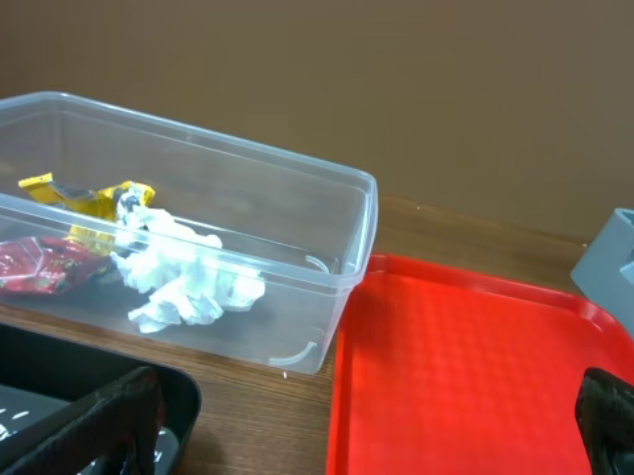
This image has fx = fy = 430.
1. What is the fingertip distance to the red serving tray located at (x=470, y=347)? In millimetres, please. Answer in a sentence.
I estimate 308 mm.
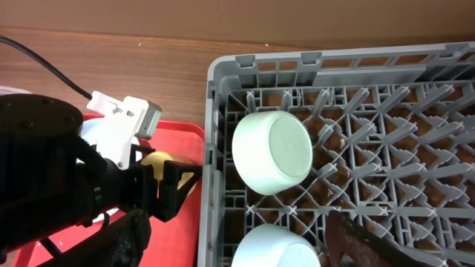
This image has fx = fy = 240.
2. What is the fingertip distance to the red serving tray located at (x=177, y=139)? In millimetres, please. Answer in a sentence.
I estimate 357 mm.
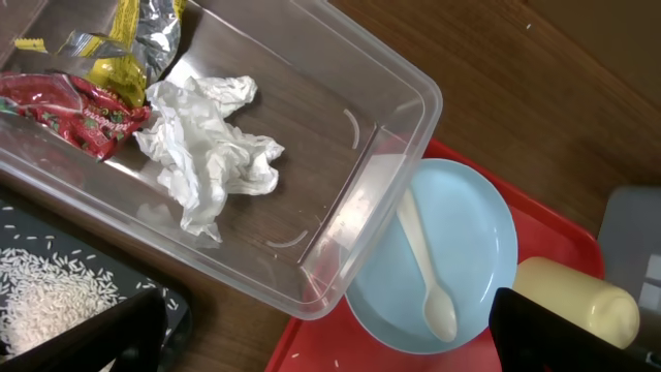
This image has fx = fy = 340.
3. What is the fingertip distance to the red serving tray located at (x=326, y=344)? In millimetres, please. Answer in a sentence.
I estimate 250 mm.
